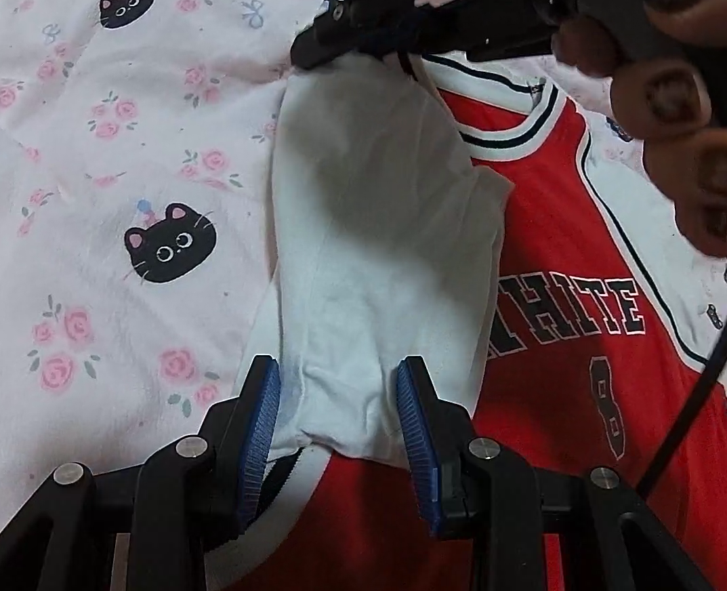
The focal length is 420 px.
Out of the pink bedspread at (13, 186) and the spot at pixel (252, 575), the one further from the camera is the pink bedspread at (13, 186).
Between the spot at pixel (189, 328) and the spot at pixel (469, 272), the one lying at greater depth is the spot at pixel (469, 272).
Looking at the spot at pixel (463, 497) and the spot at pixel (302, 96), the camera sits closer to the spot at pixel (463, 497).
